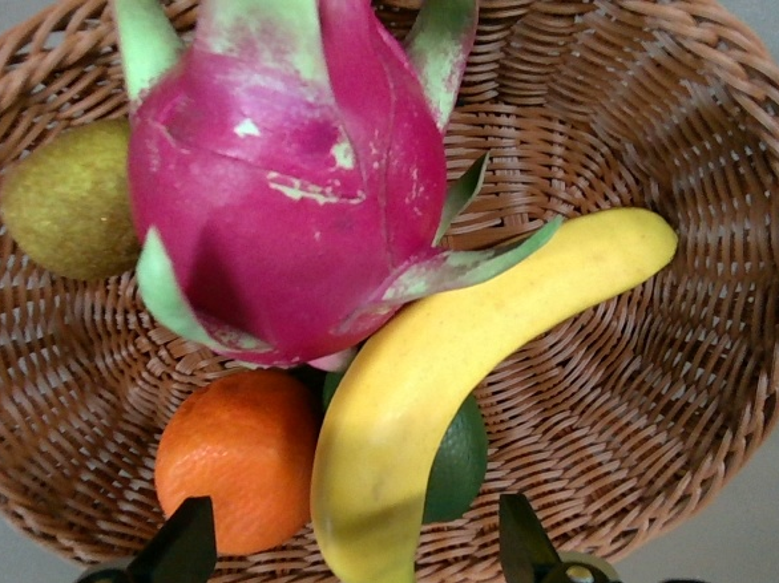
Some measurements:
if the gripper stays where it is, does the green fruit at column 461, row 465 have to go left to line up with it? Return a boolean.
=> True
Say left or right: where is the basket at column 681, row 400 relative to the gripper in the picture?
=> right
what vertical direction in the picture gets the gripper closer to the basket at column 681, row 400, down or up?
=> up
